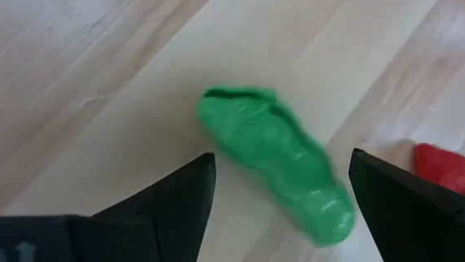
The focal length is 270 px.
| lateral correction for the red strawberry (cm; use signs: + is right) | 9.5 |
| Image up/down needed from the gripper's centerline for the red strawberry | down |
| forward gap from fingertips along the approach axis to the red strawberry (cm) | 3.1 |
